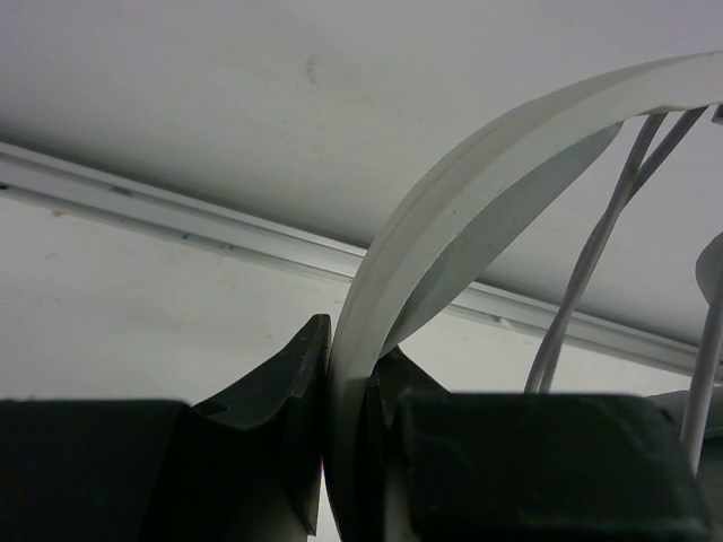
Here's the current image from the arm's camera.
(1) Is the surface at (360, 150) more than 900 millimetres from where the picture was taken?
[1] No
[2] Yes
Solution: 1
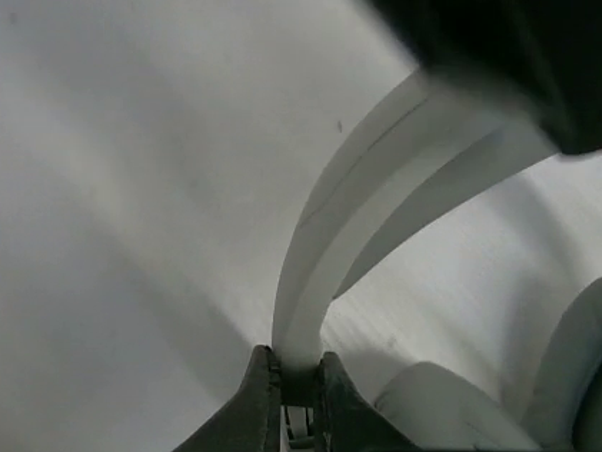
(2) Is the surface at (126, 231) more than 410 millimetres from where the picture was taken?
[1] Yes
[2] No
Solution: 2
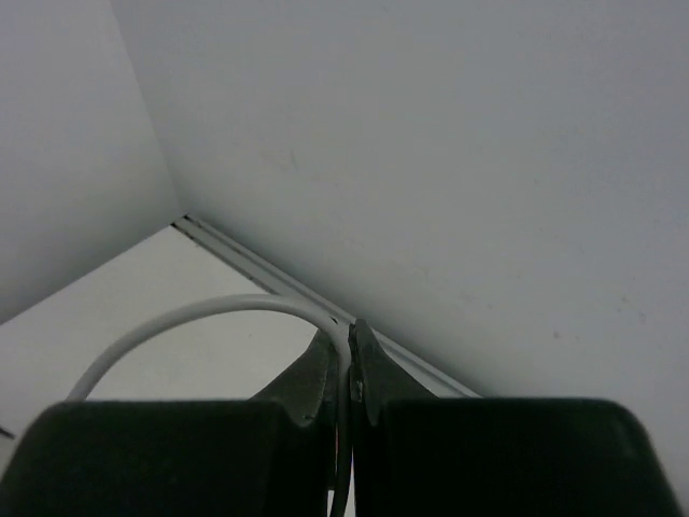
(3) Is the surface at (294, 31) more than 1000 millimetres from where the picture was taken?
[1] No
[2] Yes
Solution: 1
